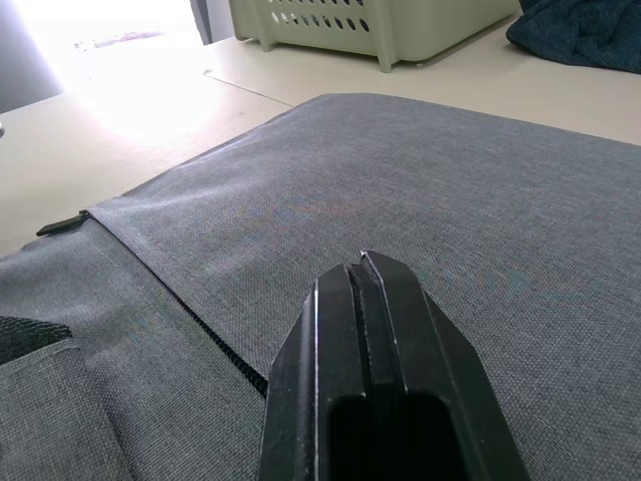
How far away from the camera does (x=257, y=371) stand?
0.100 metres

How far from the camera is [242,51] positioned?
0.531m

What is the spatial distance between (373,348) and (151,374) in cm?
7.4

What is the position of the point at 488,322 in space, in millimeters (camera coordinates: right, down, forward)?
(43, 21, 102)

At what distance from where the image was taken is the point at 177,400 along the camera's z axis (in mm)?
98

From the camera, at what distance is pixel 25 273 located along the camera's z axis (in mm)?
168

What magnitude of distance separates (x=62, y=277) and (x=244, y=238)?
83mm

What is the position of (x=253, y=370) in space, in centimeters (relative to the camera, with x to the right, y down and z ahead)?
(-1.7, 3.4, 10.1)

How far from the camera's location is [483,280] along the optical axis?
0.113 metres

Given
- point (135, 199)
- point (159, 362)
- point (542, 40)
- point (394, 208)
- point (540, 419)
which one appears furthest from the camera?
point (542, 40)

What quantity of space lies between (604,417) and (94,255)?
0.181 metres

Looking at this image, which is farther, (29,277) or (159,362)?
(29,277)

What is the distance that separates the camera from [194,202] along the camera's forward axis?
0.600 feet

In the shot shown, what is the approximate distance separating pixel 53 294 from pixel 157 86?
39.1 centimetres

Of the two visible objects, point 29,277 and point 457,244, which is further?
point 29,277

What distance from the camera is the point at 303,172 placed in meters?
0.187

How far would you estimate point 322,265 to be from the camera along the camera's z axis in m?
0.130

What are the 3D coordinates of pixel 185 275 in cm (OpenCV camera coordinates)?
(-4.7, 1.3, 13.8)

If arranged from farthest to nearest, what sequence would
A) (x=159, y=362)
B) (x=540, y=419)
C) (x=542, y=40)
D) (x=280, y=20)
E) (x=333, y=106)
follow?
(x=280, y=20)
(x=542, y=40)
(x=333, y=106)
(x=159, y=362)
(x=540, y=419)

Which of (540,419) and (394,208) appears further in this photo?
(394,208)

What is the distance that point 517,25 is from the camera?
0.369 m

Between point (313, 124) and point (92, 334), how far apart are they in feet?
0.544

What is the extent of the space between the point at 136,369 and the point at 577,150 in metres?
0.187
